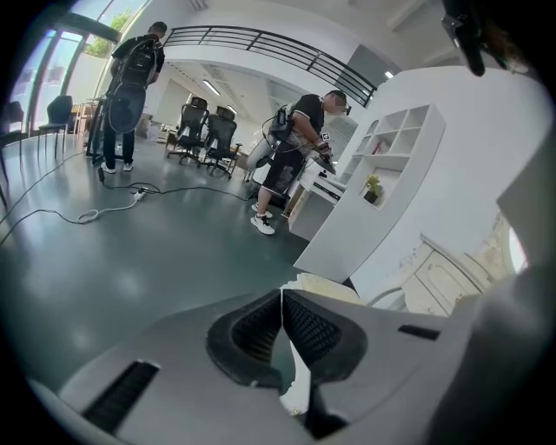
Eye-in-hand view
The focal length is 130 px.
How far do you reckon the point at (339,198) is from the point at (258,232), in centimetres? 82 centimeters
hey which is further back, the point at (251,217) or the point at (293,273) the point at (251,217)
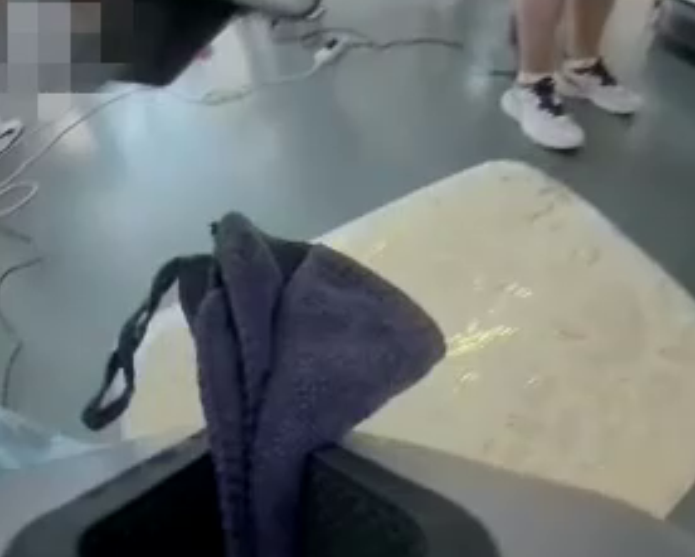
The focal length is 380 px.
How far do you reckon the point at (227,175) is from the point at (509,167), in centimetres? 88 centimeters
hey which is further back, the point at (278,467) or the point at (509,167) the point at (509,167)
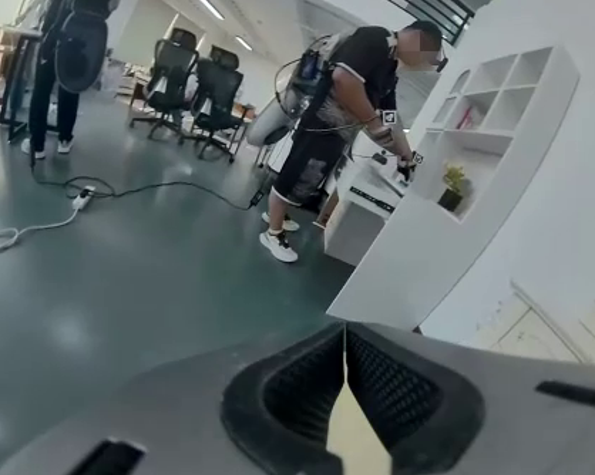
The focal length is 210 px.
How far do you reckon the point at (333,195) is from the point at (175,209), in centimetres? 131 centimeters
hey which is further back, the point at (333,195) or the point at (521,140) the point at (333,195)
